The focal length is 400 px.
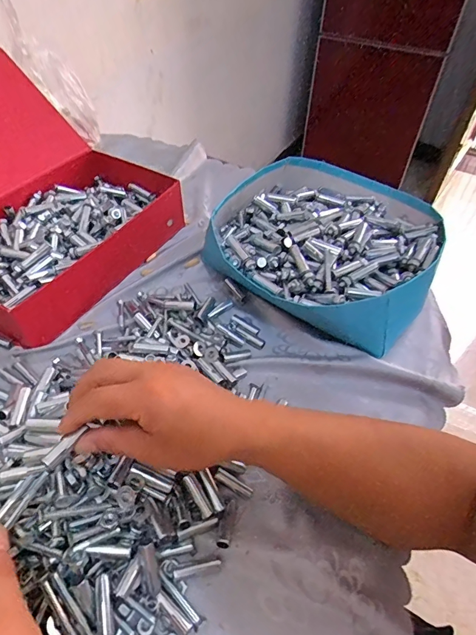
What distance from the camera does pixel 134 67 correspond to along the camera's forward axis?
42.01 inches

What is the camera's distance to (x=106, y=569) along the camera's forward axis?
1.025 feet

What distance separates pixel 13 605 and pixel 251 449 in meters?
0.170

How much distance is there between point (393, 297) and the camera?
427mm

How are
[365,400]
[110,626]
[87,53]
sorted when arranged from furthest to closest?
[87,53] → [365,400] → [110,626]

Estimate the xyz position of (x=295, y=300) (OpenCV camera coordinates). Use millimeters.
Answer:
(64, -19, 445)

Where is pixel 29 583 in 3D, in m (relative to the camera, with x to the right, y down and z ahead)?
(-0.153, 0.195, 0.294)

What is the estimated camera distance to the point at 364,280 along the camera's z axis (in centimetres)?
46.2

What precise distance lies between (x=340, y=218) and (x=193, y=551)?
425mm

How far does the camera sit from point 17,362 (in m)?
0.447

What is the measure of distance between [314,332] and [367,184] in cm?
26.7

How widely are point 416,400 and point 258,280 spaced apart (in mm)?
221

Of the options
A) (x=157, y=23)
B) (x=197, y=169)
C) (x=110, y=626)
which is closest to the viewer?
(x=110, y=626)

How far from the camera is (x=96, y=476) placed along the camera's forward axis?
33.1 cm

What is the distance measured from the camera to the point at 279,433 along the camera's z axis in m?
0.308

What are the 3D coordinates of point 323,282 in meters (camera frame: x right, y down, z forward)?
(0.096, -0.039, 0.449)

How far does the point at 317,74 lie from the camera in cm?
177.0

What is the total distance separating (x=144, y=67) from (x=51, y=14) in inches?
11.20

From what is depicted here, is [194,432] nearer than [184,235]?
Yes

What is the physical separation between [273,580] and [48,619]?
16.9 cm

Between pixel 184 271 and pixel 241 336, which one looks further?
pixel 184 271

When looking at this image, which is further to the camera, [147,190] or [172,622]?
[147,190]

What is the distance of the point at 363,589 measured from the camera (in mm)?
325
